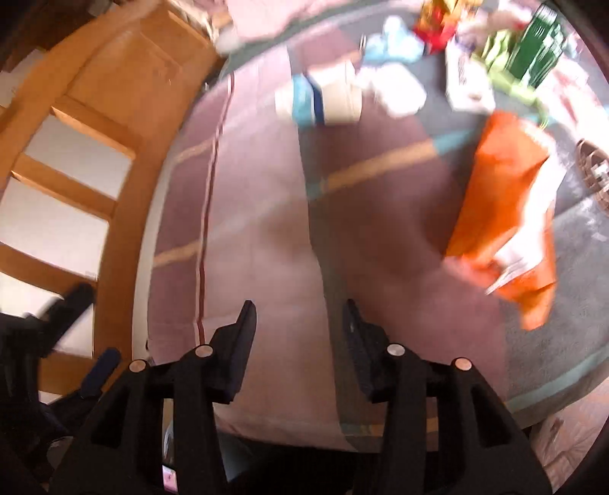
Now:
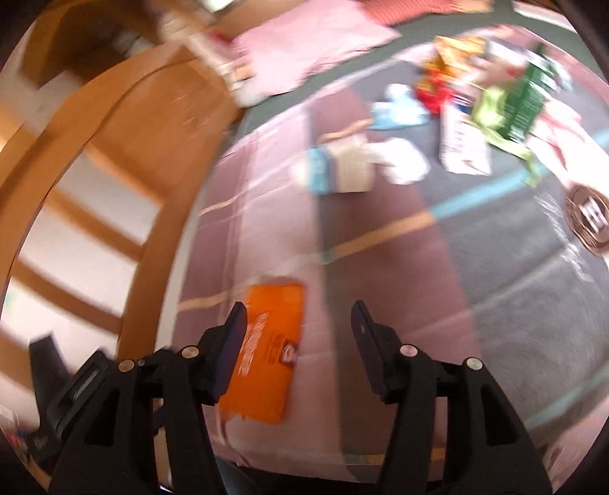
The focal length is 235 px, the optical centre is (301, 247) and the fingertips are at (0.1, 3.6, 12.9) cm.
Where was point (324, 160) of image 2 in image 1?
[310, 90]
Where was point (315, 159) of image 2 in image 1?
[300, 90]
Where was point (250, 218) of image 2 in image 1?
[229, 156]
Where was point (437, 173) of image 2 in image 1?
[438, 105]
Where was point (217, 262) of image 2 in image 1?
[194, 206]
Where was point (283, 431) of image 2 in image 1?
[273, 398]
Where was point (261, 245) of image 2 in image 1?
[241, 183]
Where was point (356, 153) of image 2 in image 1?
[346, 82]
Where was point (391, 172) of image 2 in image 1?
[386, 102]
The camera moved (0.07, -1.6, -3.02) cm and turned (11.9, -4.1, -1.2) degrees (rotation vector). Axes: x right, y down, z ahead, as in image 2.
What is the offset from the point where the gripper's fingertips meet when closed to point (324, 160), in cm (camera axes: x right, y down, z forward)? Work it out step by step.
In image 1: (310, 90)
Lens distortion: too large to triangulate
Estimated depth ≈ 25.7 cm
Right of the camera ≈ 2.6 cm
Down from the camera ≈ -10.0 cm
Offset = (right, down, depth) − fingertips = (2.6, -10.0, 25.7) − (0.1, 3.6, 12.9) = (2.5, -13.6, 12.8) cm
Between the fingers? no
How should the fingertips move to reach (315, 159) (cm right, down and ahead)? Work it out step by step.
In image 1: (300, 90)
Lens distortion: too large to triangulate
Estimated depth ≈ 26.4 cm
Right of the camera ≈ 1.7 cm
Down from the camera ≈ -10.3 cm
Offset = (right, down, depth) − fingertips = (1.7, -10.3, 26.4) − (0.1, 3.6, 12.9) = (1.6, -13.9, 13.5) cm
Between the fingers? no
